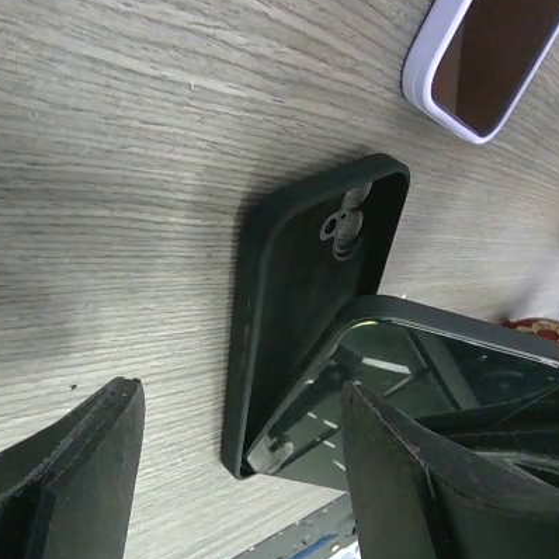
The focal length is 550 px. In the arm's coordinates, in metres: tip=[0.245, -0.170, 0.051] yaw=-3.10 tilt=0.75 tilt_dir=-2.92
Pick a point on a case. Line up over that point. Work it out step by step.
Case: pixel (308, 261)
Spot straight below the gripper: (153, 313)
Offset right in the image ~ 0.065 m
Offset up in the image ~ -0.011 m, ignoring height (the point only appears above the landing spot because of the viewpoint)
Image right, in the arm's axes = (cos(yaw), sin(yaw)) = (cos(-3.10), sin(-3.10)) = (-0.999, -0.042)
Image up, in the arm's axes = (-sin(yaw), cos(yaw)) = (0.042, -0.999)
Move = offset right * image right + offset up * image up = 0.065 * (-0.999, -0.042) + (-0.011) * (0.042, -0.999) = (-0.065, 0.008) m
New position = tip + move = (0.245, -0.170) + (-0.065, 0.008) = (0.180, -0.162) m
Length of the move = sqrt((-0.065)**2 + 0.008**2) = 0.065 m
Lined up before moving (within 0.02 m)? 0.065 >= 0.02, so no
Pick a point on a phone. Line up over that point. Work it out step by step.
Phone: pixel (441, 367)
Spot straight below the gripper: (153, 313)
Offset right in the image ~ 0.050 m
Offset up in the image ~ -0.004 m
Image right, in the arm's axes = (cos(yaw), sin(yaw)) = (cos(-3.10), sin(-3.10)) = (-0.999, -0.042)
Image up, in the arm's axes = (-sin(yaw), cos(yaw)) = (0.042, -0.999)
Move = offset right * image right + offset up * image up = 0.050 * (-0.999, -0.042) + (-0.004) * (0.042, -0.999) = (-0.050, 0.002) m
New position = tip + move = (0.245, -0.170) + (-0.050, 0.002) = (0.195, -0.168) m
Length of the move = sqrt((-0.050)**2 + 0.002**2) = 0.050 m
Lined up before moving (within 0.02 m)? 0.050 >= 0.02, so no
